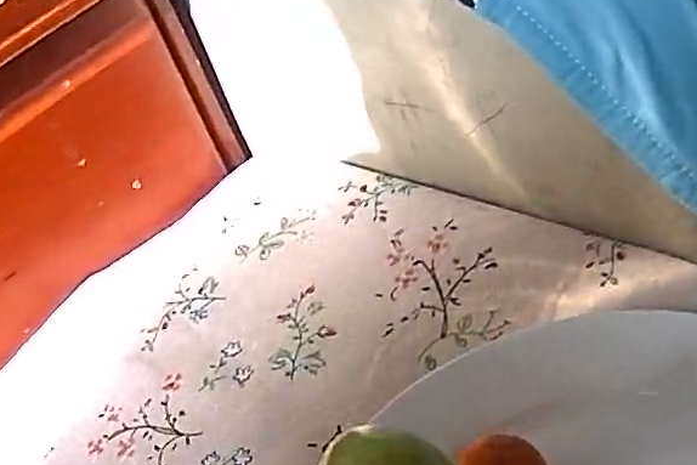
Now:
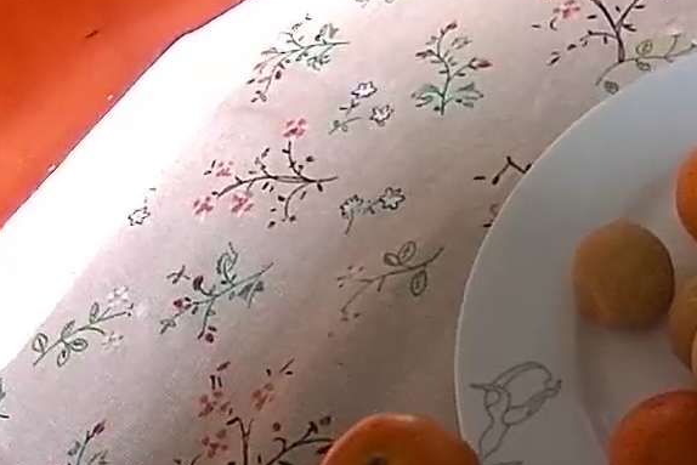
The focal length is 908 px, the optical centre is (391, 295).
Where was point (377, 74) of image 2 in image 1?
[243, 334]
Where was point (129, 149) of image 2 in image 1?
[40, 383]
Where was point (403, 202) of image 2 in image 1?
[251, 462]
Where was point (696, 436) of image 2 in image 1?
out of view
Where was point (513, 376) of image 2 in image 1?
out of view
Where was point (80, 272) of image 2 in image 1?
out of view
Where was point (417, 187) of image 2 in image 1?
[263, 449]
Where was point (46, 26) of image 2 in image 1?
out of view
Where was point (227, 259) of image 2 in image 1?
out of view
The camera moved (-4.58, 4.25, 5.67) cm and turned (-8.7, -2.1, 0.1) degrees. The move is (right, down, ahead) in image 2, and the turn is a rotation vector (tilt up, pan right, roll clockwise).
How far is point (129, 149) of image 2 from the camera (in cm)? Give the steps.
Match in image 1: (40, 383)
Lens distortion: too large to triangulate
Depth by eye: about 38.4 cm
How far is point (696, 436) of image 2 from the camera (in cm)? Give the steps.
Match in image 1: out of view, so can't triangulate
Depth by eye: about 17.9 cm
